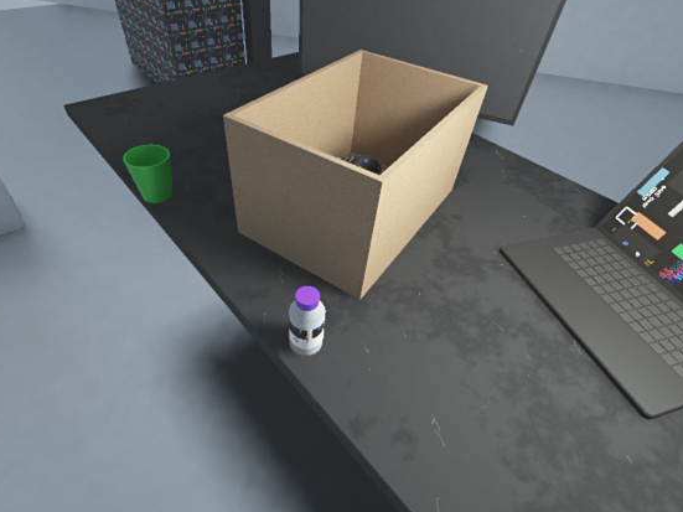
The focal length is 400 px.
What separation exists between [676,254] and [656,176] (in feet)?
0.458

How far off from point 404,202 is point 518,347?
0.883 ft

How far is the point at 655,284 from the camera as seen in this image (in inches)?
27.34

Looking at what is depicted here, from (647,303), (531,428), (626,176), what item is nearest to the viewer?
(531,428)

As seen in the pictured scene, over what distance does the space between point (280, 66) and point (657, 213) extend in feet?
3.583

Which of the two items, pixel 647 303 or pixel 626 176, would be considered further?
pixel 626 176

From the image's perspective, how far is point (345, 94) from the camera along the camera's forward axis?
2.652ft

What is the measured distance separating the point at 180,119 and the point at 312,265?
24.44 inches

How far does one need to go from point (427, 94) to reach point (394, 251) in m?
0.320

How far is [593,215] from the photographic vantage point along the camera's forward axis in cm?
84.5

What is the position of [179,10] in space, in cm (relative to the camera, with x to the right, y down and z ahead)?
(-87.1, -131.2, 211.1)

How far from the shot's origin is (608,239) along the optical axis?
2.528ft

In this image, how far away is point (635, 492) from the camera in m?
0.462

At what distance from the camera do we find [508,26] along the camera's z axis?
0.790 metres

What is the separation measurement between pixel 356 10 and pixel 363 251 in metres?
0.601

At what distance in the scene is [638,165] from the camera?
2296 mm

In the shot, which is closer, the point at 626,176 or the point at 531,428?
the point at 531,428

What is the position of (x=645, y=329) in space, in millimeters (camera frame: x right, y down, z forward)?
(457, 111, 621)

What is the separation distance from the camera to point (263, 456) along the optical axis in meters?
1.016

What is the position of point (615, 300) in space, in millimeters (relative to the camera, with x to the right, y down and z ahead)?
(438, 72, 659)

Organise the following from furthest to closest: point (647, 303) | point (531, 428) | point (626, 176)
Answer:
point (626, 176)
point (647, 303)
point (531, 428)

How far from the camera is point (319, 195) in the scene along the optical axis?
21.48 inches
